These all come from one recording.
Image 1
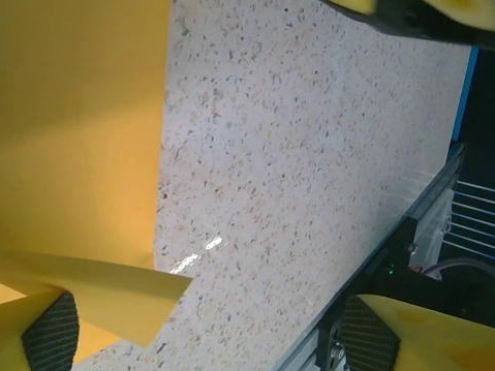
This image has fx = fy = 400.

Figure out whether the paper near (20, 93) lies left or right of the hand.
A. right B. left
B

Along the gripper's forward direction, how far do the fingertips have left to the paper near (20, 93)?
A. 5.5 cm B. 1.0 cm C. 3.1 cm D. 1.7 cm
C

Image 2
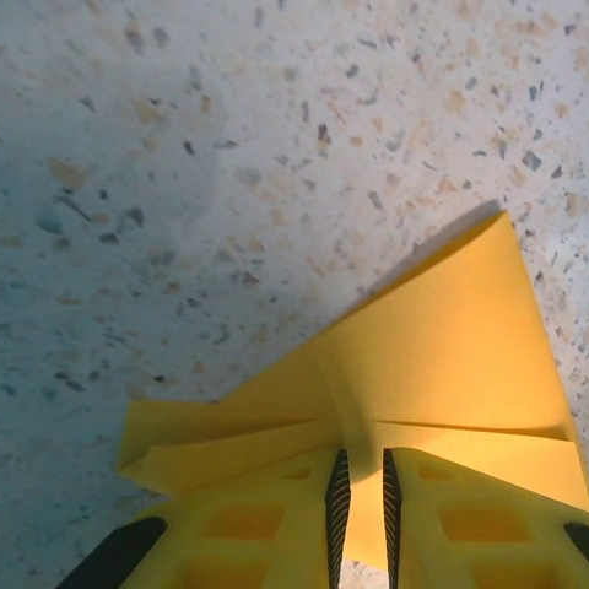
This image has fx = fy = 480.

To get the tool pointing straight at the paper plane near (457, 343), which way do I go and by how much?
1.9 cm right; 2.0 cm up

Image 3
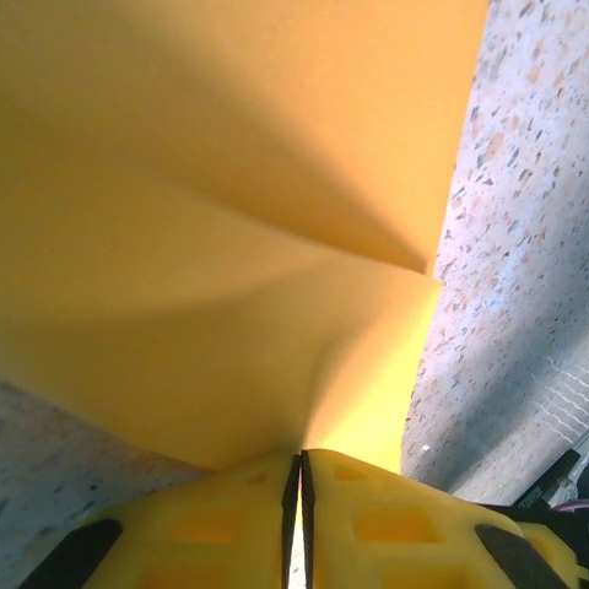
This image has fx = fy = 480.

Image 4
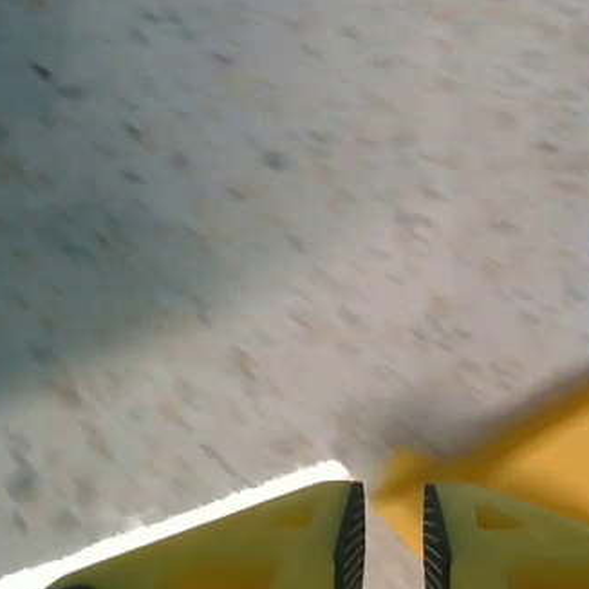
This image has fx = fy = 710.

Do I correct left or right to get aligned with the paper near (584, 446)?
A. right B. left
A

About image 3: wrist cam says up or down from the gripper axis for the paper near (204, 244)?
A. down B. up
B

